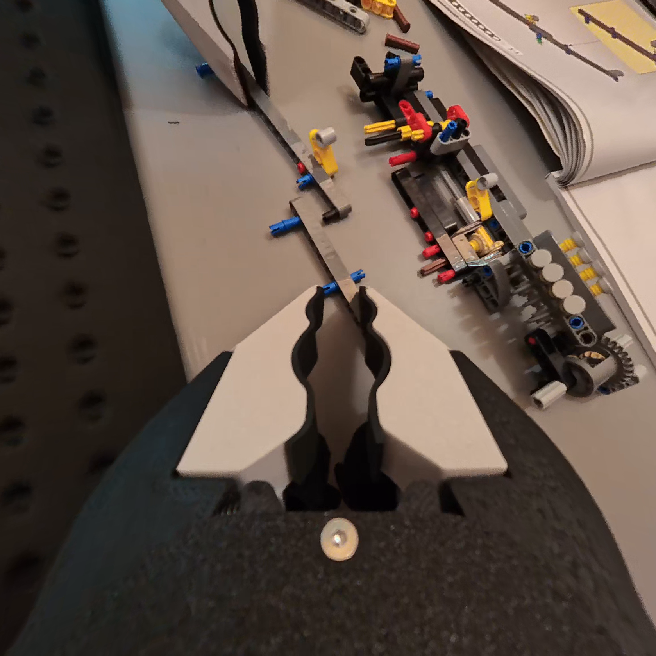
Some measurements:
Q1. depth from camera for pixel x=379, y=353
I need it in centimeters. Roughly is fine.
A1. 10

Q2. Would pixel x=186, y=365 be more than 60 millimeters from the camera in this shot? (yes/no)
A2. yes

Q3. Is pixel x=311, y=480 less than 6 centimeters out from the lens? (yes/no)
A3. no

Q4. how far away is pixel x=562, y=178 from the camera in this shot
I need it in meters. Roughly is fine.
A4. 0.19

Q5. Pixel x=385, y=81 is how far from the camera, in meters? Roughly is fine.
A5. 0.18

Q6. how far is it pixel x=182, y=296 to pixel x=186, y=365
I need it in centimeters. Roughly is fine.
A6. 3

